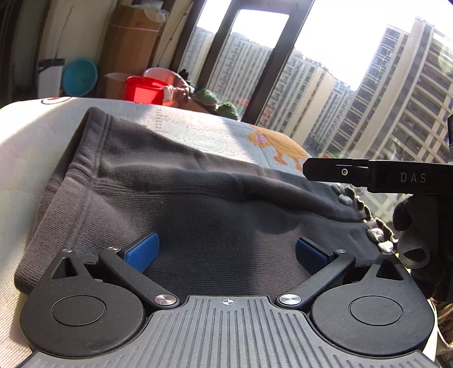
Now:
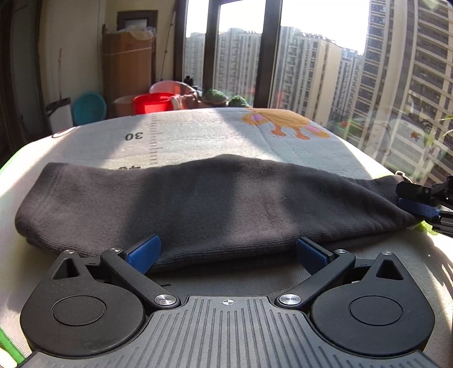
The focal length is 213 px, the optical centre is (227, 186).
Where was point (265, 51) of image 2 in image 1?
[270, 67]
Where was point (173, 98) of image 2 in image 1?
[166, 88]
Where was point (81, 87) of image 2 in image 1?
[79, 52]
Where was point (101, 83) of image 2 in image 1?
[99, 53]
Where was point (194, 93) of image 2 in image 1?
[186, 88]
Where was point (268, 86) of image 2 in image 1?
[263, 101]
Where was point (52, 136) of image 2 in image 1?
[42, 101]
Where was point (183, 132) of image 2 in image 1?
[190, 137]
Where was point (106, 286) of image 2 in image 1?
on the gripper
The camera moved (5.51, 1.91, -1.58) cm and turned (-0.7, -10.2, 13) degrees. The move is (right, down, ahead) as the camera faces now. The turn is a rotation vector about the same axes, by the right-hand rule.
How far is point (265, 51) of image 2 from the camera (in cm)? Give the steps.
In image 1: (270, 67)
Lens distortion: too large to triangulate
Estimated depth ≈ 108.4 cm
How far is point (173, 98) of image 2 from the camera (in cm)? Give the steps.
In image 1: (166, 88)
Lens distortion: too large to triangulate
Estimated depth ≈ 132.6 cm
